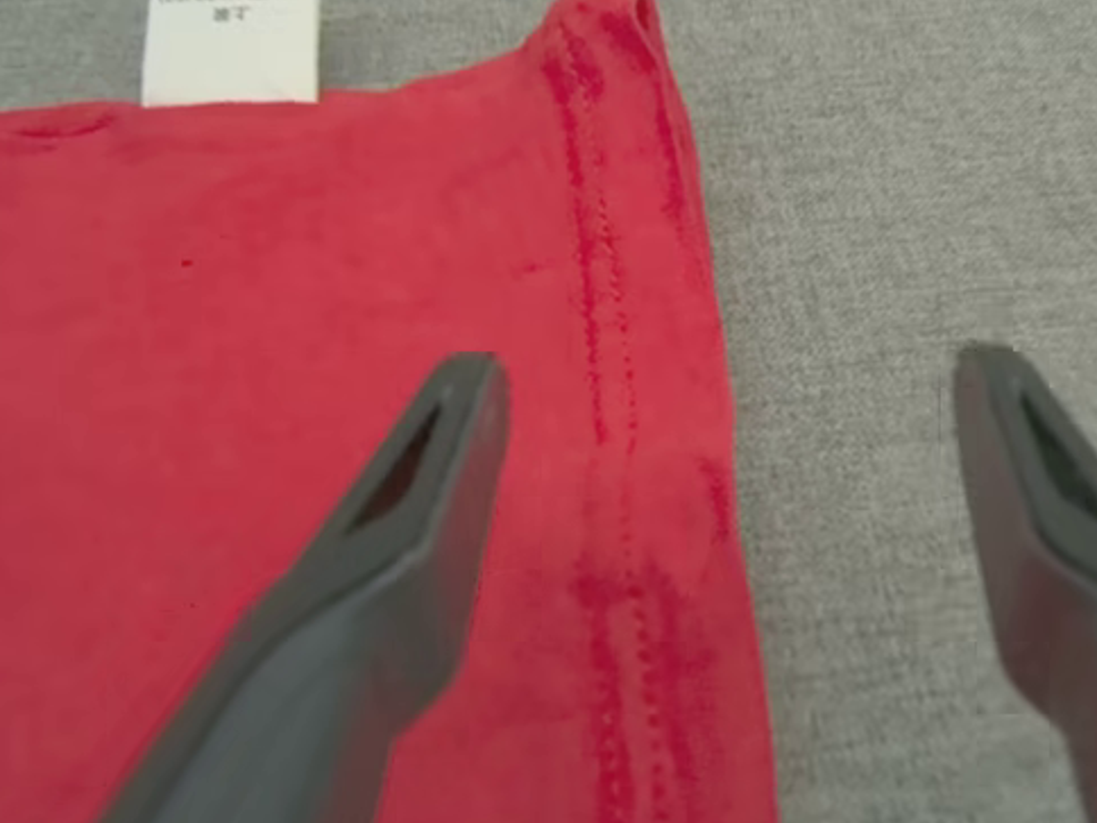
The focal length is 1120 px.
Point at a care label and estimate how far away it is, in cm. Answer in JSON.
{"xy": [234, 21], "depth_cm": 17.7}
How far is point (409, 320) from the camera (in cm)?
15.0
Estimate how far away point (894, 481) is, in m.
0.138
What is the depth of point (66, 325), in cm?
15.0
